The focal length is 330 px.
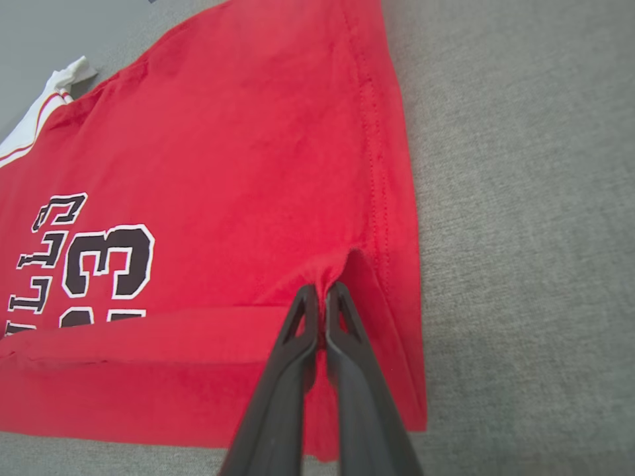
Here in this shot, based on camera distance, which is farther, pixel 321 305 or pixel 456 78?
pixel 456 78

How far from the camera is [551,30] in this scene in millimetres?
127

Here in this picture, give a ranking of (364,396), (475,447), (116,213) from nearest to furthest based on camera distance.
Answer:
(364,396), (475,447), (116,213)

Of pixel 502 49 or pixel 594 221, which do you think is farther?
pixel 502 49

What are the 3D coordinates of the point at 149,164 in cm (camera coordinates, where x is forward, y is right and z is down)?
(19.2, -9.7, -4.2)

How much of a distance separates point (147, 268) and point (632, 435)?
200mm

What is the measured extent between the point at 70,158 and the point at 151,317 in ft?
0.530

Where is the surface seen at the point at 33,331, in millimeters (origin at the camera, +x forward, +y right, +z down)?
(185, -168, 55)

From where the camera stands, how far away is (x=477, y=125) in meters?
0.125

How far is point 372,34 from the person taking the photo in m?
0.151

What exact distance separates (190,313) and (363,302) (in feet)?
0.264

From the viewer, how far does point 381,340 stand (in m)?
0.110

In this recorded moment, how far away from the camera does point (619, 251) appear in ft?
0.313

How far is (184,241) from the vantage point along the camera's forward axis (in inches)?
6.41

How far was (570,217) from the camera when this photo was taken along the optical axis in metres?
0.103

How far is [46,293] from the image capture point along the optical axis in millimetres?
203

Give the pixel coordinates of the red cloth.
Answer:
(224, 152)

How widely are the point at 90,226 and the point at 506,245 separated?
223mm
